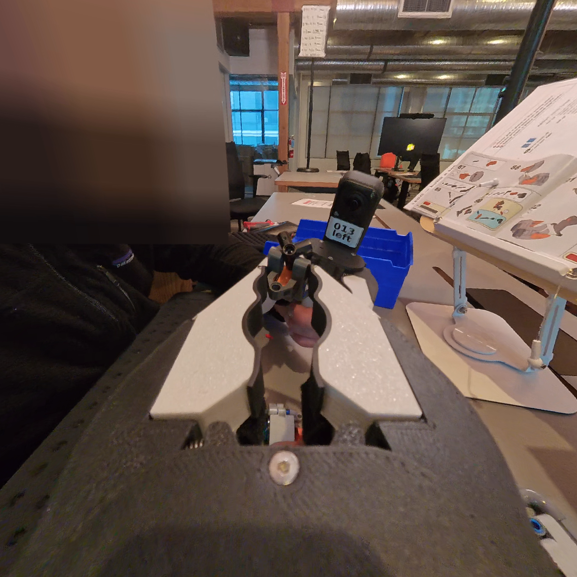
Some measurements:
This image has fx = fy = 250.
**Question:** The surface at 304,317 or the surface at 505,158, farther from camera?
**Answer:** It would be the surface at 505,158.

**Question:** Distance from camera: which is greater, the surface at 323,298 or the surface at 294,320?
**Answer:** The surface at 294,320, by depth.

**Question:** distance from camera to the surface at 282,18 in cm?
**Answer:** Roughly 402.5 cm.

